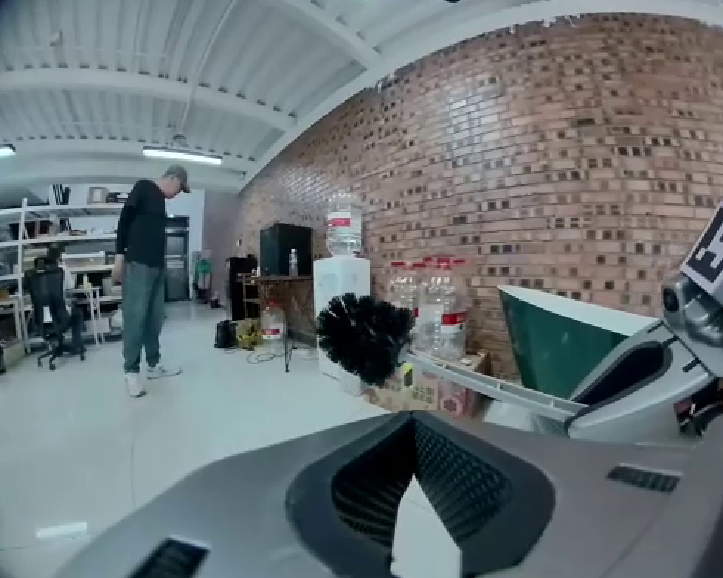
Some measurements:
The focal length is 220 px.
Q: Work out how far the spot at [312, 218] is from the camera's viewpoint.
A: approx. 229.1 cm
Q: Do you think the spot at [286, 130] or the spot at [545, 112] is closer to the camera?
A: the spot at [545, 112]
Q: Which is nearer to us in this shot, the spot at [562, 292] or the spot at [211, 308]?
A: the spot at [562, 292]
Q: Is the spot at [462, 126] less than 70 cm from the camera? Write 1 for yes and 0 for no.
A: 0
Q: How far into the scene is the spot at [542, 232], counting from the camera?
A: approx. 87.2 cm
Q: The spot at [211, 308] and the spot at [312, 218]: distance?
A: approx. 493.3 cm
